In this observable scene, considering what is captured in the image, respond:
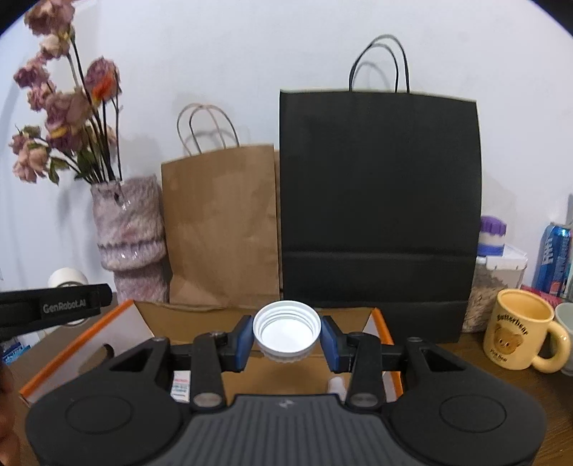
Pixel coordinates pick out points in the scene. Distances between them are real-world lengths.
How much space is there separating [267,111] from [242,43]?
0.15 meters

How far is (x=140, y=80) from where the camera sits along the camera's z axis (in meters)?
0.39

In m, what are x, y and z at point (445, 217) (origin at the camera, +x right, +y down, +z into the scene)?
(0.188, -0.049, 0.275)

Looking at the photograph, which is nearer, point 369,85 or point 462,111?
point 462,111

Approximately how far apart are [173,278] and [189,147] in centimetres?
23.6

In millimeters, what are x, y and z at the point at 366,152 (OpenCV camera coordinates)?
(90, -122, 278)

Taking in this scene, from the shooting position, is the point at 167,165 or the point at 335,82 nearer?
the point at 335,82

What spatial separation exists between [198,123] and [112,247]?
25.5 centimetres

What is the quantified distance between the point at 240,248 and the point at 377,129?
244 mm

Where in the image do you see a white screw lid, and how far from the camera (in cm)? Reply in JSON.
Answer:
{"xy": [286, 332], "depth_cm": 13.8}

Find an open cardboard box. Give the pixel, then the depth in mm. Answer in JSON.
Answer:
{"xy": [201, 318], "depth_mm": 328}

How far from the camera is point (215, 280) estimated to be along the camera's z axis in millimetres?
401

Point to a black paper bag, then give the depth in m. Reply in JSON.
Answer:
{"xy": [380, 200], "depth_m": 0.289}

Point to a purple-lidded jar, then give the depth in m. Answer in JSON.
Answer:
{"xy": [492, 237], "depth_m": 0.278}

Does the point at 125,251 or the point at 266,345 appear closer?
the point at 266,345

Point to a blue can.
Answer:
(553, 258)

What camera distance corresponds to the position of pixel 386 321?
1.071ft

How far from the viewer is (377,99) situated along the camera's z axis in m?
0.26

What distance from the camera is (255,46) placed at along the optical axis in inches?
13.49

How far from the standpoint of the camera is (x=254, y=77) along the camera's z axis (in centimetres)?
36.3

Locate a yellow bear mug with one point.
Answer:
[519,333]

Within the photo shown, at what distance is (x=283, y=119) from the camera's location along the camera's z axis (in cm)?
28.5

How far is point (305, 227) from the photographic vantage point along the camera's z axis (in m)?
0.32
